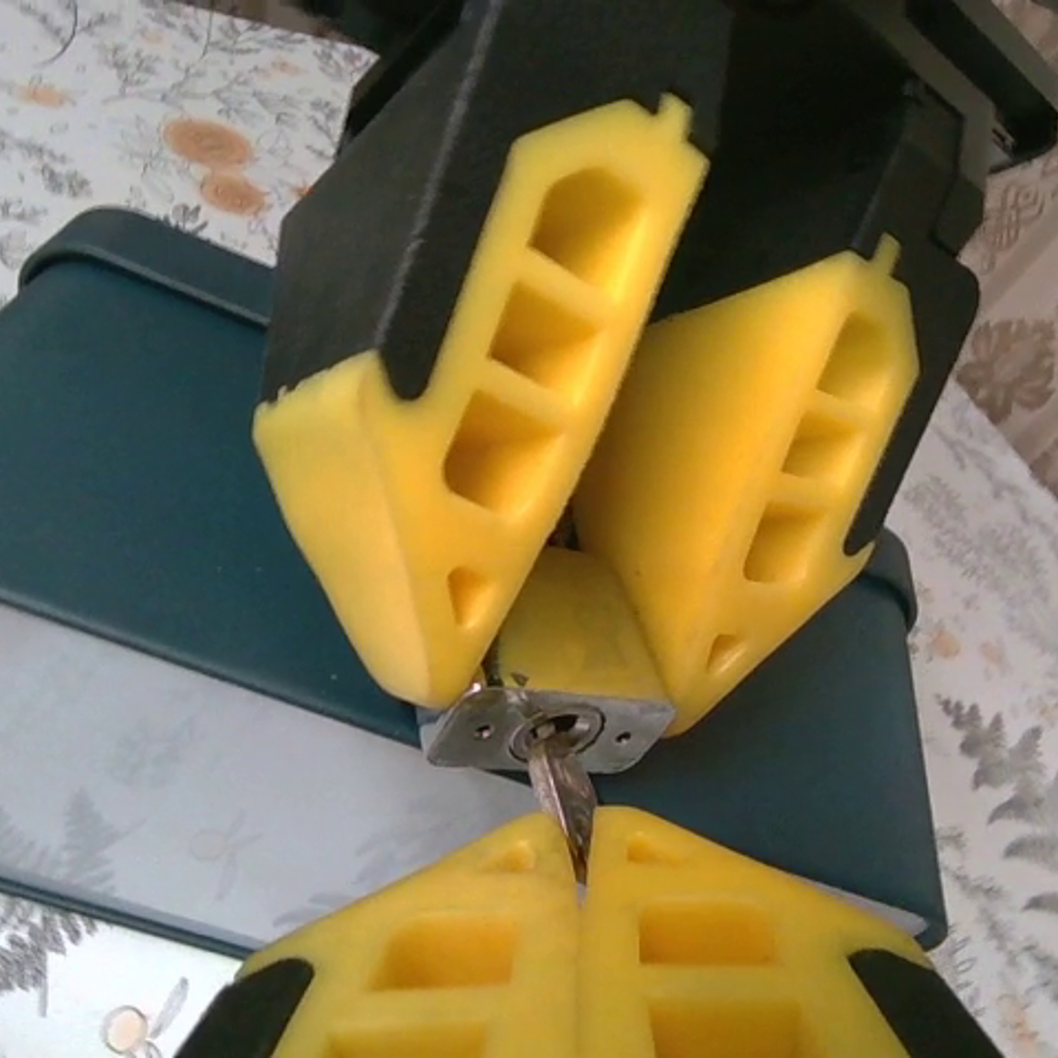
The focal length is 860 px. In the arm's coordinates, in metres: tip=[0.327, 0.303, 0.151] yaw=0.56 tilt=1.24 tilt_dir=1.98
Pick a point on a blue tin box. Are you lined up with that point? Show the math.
Blue tin box: pixel (100, 508)
Going straight down, the gripper lands: below the picture
Gap right in the picture: about -0.062 m
Gap up in the picture: about 0.042 m
Picture right, in the arm's axes = (cos(yaw), sin(yaw)) = (cos(0.56), sin(0.56)) = (0.847, 0.531)
Picture up, in the arm's axes = (-sin(yaw), cos(yaw)) = (-0.531, 0.847)
Move = gap right * picture right + gap up * picture up = -0.062 * (0.847, 0.531) + 0.042 * (-0.531, 0.847) = (-0.075, 0.003) m
Goal = tip + move = (0.327, 0.303) + (-0.075, 0.003) = (0.252, 0.306) m
Length of the move = sqrt((-0.075)^2 + 0.003^2) = 0.075 m
Lined up (within 0.02 m)? 0.075 >= 0.02, so no
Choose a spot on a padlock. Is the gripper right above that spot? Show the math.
Padlock: pixel (560, 629)
Going straight down, the gripper lands: below the picture
Gap right in the picture: about -0.005 m
Gap up in the picture: about 0.024 m
Picture right, in the arm's axes = (cos(yaw), sin(yaw)) = (cos(0.56), sin(0.56)) = (0.847, 0.531)
Picture up, in the arm's axes = (-sin(yaw), cos(yaw)) = (-0.531, 0.847)
Move = gap right * picture right + gap up * picture up = -0.005 * (0.847, 0.531) + 0.024 * (-0.531, 0.847) = (-0.017, 0.018) m
Goal = tip + move = (0.327, 0.303) + (-0.017, 0.018) = (0.310, 0.321) m
Length of the move = sqrt((-0.017)^2 + 0.018^2) = 0.025 m
Lined up (within 0.02 m)? 0.025 >= 0.02, so no
